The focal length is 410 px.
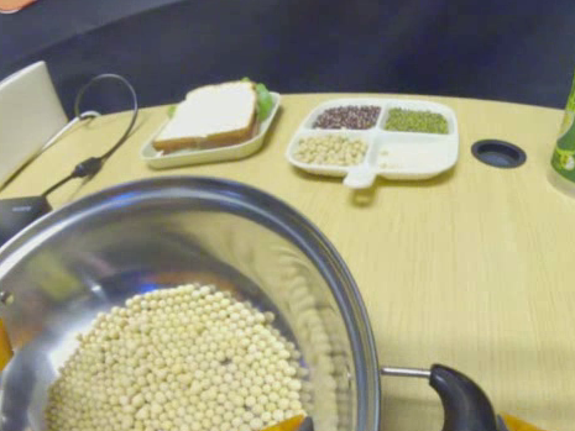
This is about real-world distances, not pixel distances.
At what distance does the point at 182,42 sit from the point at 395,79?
37.7 cm

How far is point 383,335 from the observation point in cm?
21.8

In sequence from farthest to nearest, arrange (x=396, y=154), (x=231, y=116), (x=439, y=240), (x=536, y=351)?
1. (x=231, y=116)
2. (x=396, y=154)
3. (x=439, y=240)
4. (x=536, y=351)

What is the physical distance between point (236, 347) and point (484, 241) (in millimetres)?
190

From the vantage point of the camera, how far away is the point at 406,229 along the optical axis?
0.29 meters

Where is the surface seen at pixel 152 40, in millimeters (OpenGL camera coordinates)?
(-267, 362, -634)

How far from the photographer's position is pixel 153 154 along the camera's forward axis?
0.45m

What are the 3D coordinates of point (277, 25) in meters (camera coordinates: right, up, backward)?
(-0.038, 0.348, -0.581)

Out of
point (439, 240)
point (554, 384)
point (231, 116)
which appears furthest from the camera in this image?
point (231, 116)

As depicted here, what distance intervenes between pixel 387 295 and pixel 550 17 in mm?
556

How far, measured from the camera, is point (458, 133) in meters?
0.39

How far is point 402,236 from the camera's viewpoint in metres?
0.28

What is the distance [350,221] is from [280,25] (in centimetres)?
45.5

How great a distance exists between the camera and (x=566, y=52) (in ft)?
1.54

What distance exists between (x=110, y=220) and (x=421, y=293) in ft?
0.69

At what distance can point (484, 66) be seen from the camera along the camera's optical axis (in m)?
0.54

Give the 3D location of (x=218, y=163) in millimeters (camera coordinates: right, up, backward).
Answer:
(-76, 63, -419)

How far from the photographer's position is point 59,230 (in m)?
0.24

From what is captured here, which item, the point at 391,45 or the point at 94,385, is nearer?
the point at 94,385

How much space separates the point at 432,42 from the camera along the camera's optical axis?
538 mm

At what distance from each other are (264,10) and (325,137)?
0.35 m

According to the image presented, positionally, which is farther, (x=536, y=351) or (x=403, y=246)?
(x=403, y=246)
